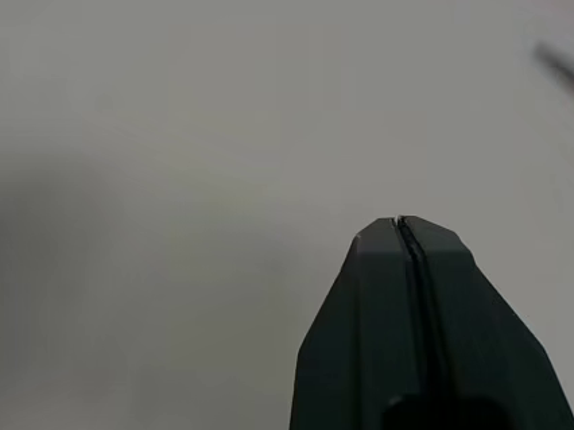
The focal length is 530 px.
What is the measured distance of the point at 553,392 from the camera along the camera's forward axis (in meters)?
0.060

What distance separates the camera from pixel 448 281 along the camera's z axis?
0.231ft

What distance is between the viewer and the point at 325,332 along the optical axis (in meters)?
0.069

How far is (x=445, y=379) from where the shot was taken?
2.42 inches

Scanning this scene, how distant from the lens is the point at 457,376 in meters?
0.060

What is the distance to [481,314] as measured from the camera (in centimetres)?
6.6

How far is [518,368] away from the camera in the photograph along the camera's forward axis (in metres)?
0.061
